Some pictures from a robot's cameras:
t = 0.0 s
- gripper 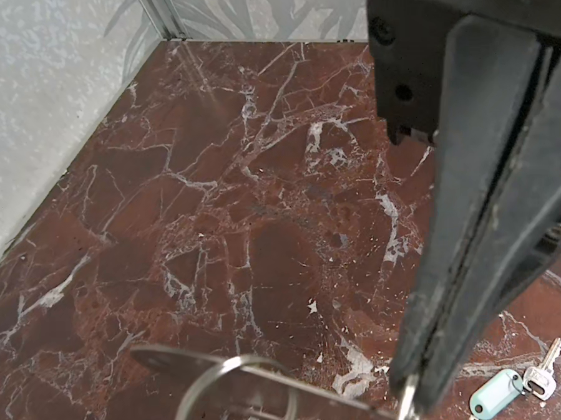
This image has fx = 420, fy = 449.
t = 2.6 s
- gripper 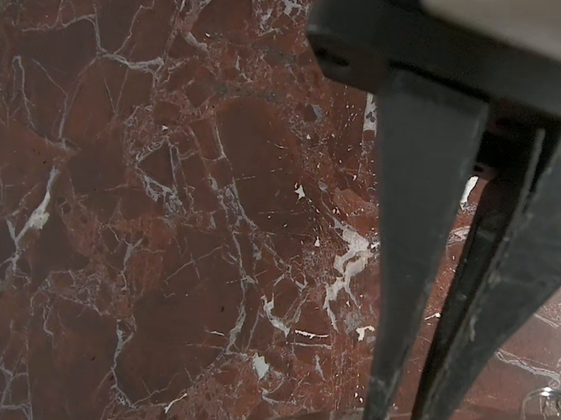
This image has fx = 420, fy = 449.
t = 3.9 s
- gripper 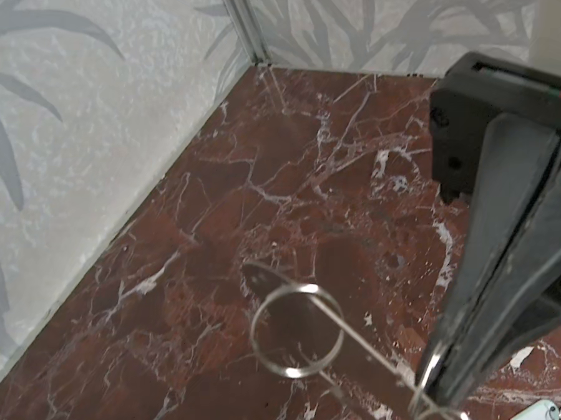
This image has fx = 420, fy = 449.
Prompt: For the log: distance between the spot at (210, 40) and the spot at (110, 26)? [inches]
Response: 7.3 in

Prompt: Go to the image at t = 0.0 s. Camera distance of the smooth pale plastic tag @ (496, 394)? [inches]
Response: 11.8 in

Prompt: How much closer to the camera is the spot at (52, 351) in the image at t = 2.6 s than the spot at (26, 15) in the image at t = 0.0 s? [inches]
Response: 6.8 in

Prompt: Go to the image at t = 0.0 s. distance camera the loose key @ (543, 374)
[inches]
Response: 11.6 in

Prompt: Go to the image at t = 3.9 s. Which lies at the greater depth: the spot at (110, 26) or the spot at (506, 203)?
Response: The spot at (110, 26)

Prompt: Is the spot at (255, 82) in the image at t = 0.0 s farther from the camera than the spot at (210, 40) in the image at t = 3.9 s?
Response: No

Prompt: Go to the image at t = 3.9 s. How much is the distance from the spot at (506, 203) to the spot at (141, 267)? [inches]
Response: 21.9 in

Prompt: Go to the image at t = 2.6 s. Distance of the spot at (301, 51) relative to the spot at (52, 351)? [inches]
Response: 15.1 in

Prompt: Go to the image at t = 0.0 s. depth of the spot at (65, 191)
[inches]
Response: 24.8 in

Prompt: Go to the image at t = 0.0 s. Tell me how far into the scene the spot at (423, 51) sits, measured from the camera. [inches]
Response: 4.5 in

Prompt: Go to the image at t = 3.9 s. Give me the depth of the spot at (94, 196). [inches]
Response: 26.9 in

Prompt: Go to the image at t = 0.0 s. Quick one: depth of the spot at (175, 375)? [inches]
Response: 16.0 in

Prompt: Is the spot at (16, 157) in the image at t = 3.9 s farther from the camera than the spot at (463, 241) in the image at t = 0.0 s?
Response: Yes

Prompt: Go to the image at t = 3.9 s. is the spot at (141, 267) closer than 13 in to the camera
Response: No

